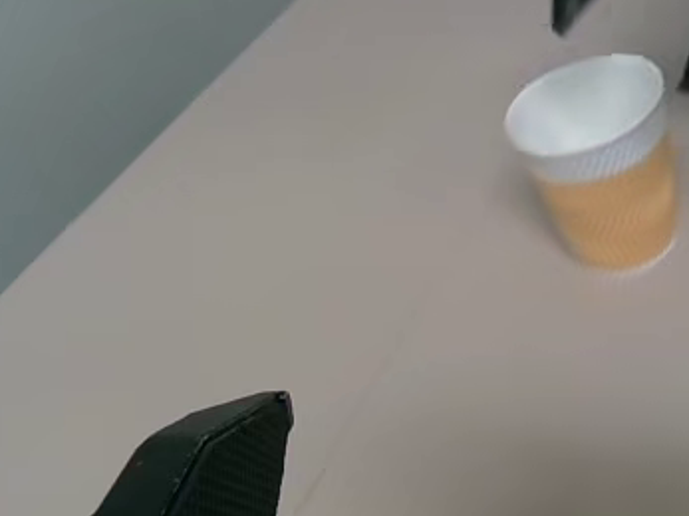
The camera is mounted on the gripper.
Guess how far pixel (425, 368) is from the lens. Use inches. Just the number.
15
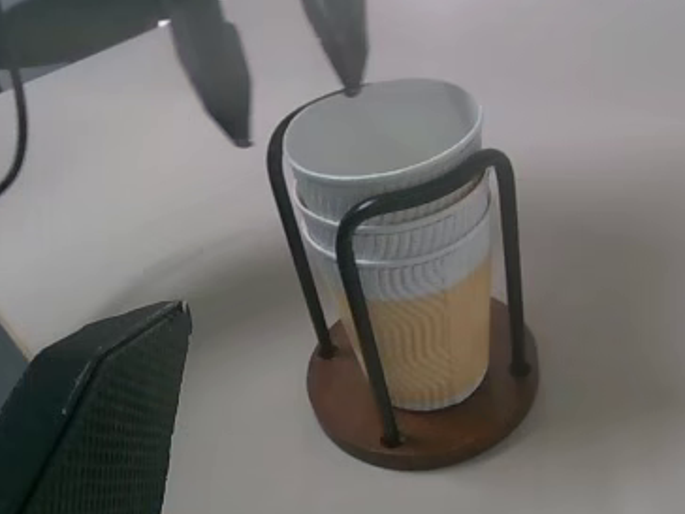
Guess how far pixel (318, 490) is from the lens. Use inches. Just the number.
12
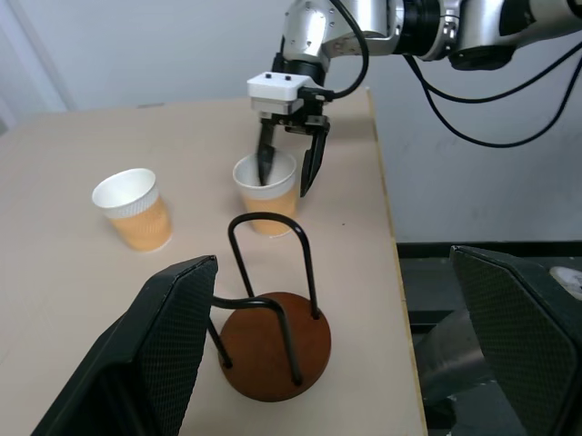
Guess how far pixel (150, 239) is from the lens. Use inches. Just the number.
16
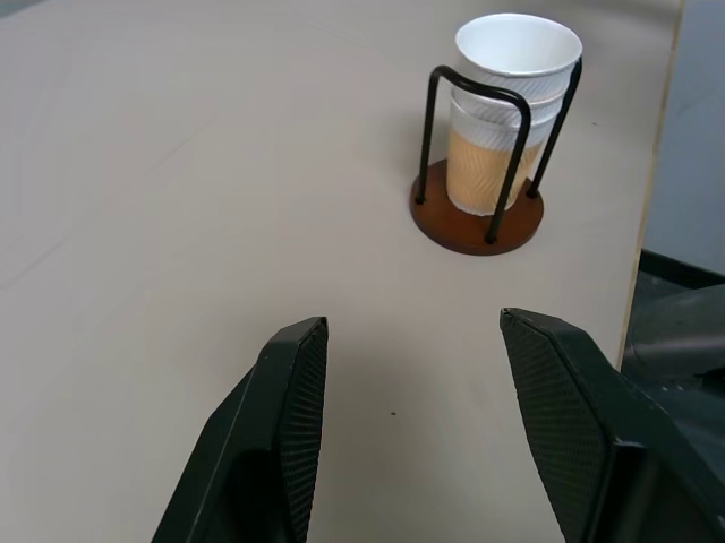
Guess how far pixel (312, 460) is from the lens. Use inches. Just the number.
3
